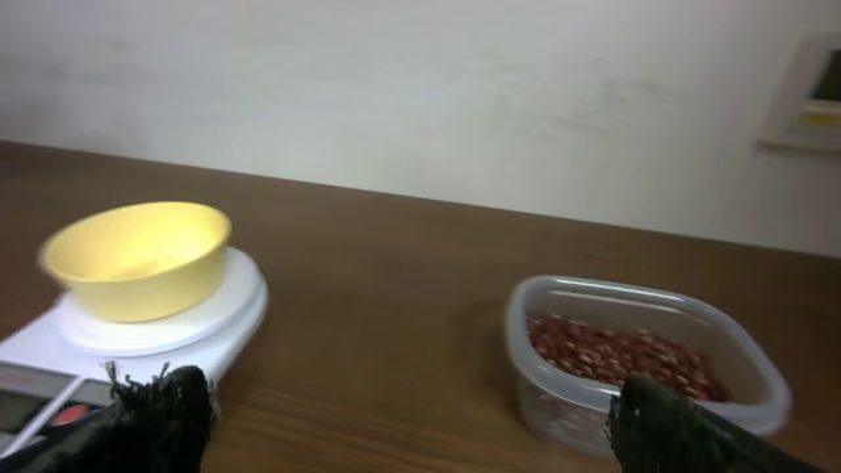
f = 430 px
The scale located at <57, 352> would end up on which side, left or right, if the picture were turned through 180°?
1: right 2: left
1
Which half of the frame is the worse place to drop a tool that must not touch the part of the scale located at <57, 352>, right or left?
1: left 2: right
1
